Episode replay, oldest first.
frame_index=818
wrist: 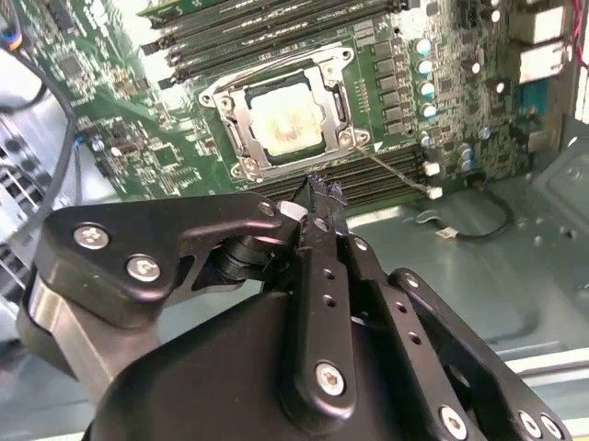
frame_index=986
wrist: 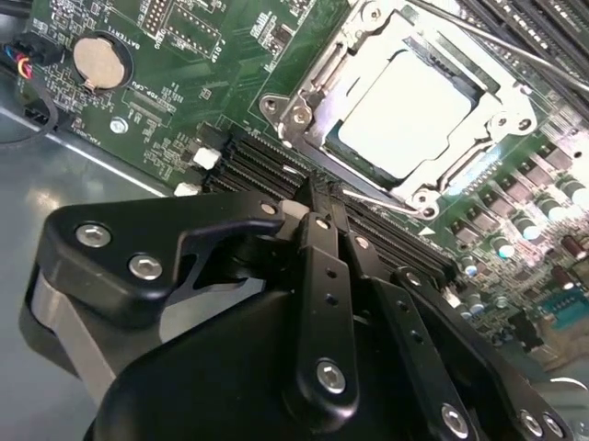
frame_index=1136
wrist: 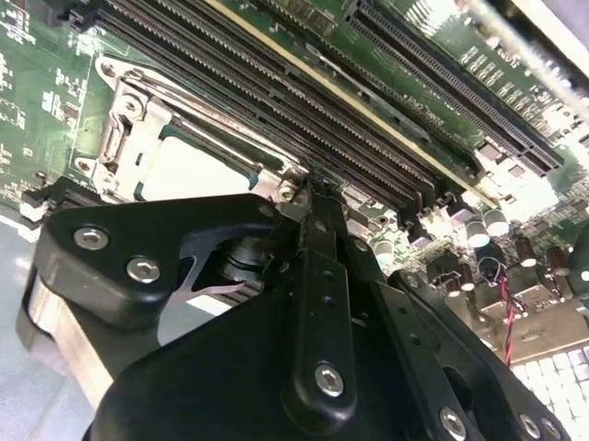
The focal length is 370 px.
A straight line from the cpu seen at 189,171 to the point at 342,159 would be 6.3 cm long.
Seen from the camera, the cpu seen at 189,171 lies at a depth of 15.1 cm.
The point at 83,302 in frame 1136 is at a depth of 6.7 cm.
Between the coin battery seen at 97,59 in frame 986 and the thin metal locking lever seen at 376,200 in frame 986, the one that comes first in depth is the coin battery.
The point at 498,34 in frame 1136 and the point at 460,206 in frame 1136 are 5.6 cm apart.
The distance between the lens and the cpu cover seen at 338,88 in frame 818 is 23.4 cm.
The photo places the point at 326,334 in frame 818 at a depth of 7.2 cm.
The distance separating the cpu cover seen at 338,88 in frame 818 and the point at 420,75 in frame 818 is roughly 5.3 cm.
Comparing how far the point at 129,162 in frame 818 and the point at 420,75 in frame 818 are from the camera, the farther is the point at 129,162 in frame 818.
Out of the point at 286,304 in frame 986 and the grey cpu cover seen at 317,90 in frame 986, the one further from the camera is the grey cpu cover seen at 317,90 in frame 986.
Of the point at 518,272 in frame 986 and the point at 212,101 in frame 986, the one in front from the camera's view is the point at 212,101 in frame 986.
